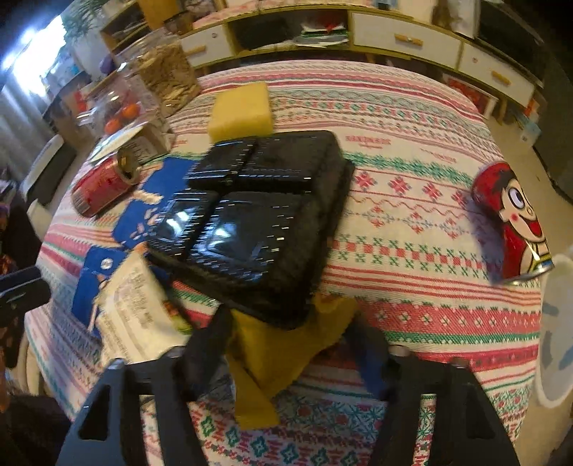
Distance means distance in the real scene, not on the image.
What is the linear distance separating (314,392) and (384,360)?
0.171 ft

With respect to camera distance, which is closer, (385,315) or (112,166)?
(385,315)

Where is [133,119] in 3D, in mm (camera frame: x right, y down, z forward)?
(-299, -258, 292)

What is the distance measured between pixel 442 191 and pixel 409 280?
8.4cm

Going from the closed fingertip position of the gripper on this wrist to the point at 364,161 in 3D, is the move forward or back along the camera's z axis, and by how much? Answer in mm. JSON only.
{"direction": "forward", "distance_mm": 30}

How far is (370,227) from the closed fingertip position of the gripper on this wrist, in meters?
0.07

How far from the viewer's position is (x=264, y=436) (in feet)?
0.30

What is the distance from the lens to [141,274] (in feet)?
0.39

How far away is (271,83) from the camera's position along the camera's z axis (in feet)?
0.79

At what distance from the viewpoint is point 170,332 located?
0.10 meters

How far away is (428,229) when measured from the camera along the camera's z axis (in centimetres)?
12.9

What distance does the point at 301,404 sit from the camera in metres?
0.10

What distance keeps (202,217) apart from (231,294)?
43mm

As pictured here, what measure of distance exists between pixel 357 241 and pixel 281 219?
64 millimetres

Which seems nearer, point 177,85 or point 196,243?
point 196,243

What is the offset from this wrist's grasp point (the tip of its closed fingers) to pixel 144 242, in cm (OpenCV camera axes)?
(-10.3, -4.3, 0.4)

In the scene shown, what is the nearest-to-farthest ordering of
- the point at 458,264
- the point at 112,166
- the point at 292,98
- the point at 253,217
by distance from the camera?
the point at 253,217 → the point at 458,264 → the point at 112,166 → the point at 292,98

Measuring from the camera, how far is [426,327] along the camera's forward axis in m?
0.10

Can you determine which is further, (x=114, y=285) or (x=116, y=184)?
(x=116, y=184)

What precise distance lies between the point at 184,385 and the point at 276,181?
0.309 feet

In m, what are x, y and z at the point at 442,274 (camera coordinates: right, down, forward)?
(0.098, 0.014, 0.115)

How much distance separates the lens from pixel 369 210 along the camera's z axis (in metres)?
0.14

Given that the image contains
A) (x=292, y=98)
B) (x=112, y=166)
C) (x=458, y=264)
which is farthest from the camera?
(x=292, y=98)

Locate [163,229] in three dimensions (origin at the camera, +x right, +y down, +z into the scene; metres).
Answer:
(-0.074, -0.014, 0.116)

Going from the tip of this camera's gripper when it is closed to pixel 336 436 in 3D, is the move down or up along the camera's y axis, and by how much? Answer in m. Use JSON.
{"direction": "down", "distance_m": 0.064}

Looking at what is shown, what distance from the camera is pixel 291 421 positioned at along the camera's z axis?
0.10 m

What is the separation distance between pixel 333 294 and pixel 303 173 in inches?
2.71
